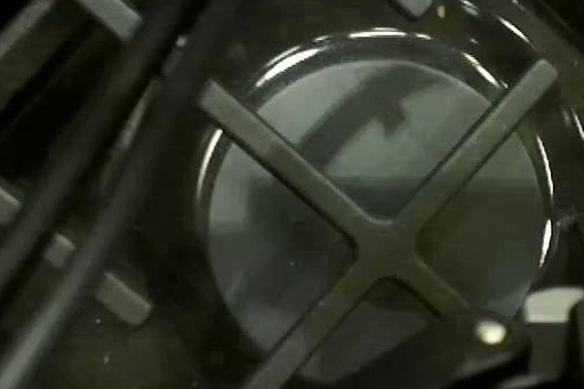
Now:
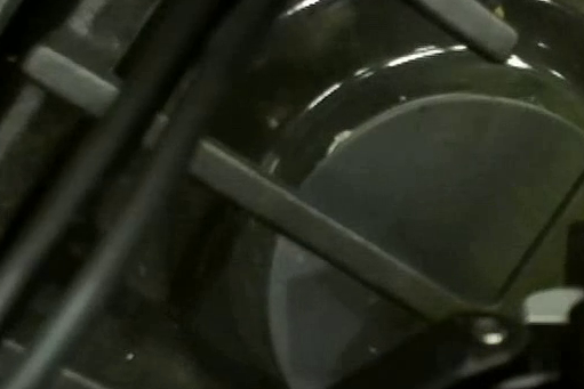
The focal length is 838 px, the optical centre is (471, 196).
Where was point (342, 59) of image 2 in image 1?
[305, 30]
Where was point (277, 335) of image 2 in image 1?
[209, 240]
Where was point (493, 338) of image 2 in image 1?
on the gripper
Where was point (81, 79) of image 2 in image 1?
out of view
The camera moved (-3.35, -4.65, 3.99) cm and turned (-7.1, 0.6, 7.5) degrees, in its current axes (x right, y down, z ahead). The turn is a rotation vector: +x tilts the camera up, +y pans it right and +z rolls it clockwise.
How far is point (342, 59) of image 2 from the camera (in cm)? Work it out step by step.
Same point in image 1: (305, 30)
Lens distortion: small
Corrected for the turn = (305, 30) rotated by (7.1, -0.6, -7.5) degrees = (263, -57)
Shift in y = -57 − 59 = -116 px
Pixels from centre = -57 − 196 = -253 px
Depth = (focal length × move down − pixels from centre × move ahead) / shift = (838 × (-4.65) − (-253) × 3.99) / (-116) = (-3896.7 − (-1009.47)) / (-116) = -2887.23 / (-116) = 24.9 cm
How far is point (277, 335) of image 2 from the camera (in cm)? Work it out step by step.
Same point in image 1: (209, 240)
Lens distortion: small
Corrected for the turn = (209, 240) rotated by (7.1, -0.6, -7.5) degrees = (201, 171)
Shift in y = 171 − 335 = -164 px
Pixels from centre = 171 − 196 = -25 px
Depth = (focal length × move down − pixels from centre × move ahead) / shift = (838 × (-4.65) − (-25) × 3.99) / (-164) = (-3896.7 − (-99.75)) / (-164) = -3796.95 / (-164) = 23.2 cm
